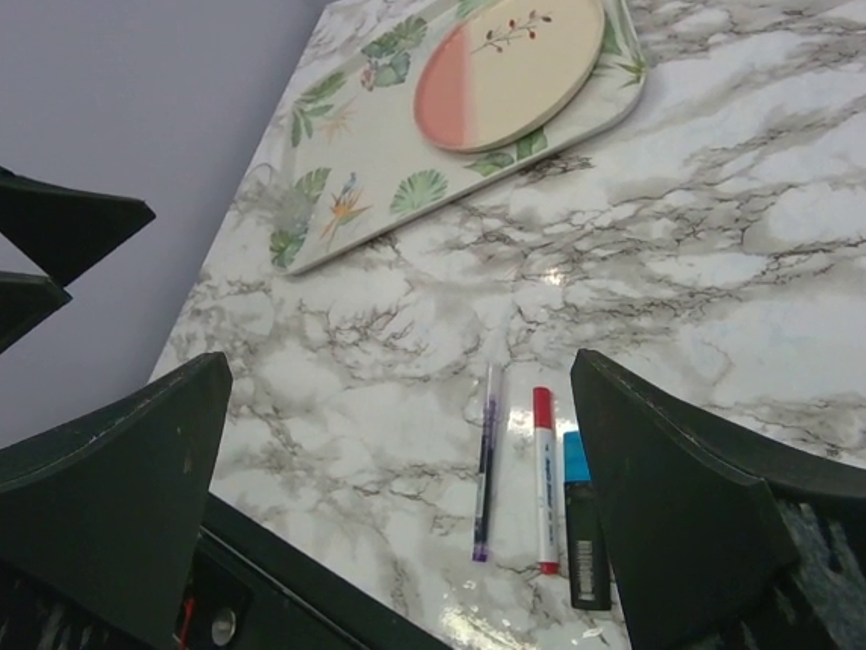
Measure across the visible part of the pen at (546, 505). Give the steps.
True size ≈ 12.1 cm
Endpoints: (543, 388), (548, 573)
Apparent size = sqrt((548 - 543)^2 + (573 - 388)^2) = 185 px
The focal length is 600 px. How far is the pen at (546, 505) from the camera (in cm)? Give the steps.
Depth = focal length * true size / apparent size = 600 * 12.1 / 185 = 39.2 cm
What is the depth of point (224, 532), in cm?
57.8
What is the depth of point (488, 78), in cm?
59.6
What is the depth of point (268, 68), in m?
0.921
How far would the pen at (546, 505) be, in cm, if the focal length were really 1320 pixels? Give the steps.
Depth = focal length * true size / apparent size = 1320 * 12.1 / 185 = 86.3 cm
